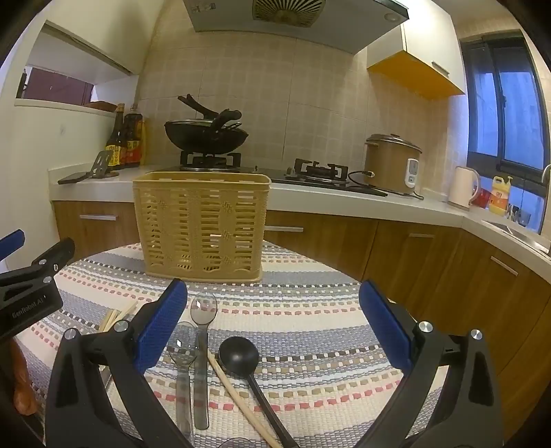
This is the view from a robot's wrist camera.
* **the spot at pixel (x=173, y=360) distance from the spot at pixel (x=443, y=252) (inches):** 35.5
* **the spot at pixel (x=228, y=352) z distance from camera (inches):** 6.6
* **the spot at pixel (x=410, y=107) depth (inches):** 38.7
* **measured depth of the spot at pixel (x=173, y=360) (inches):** 6.3
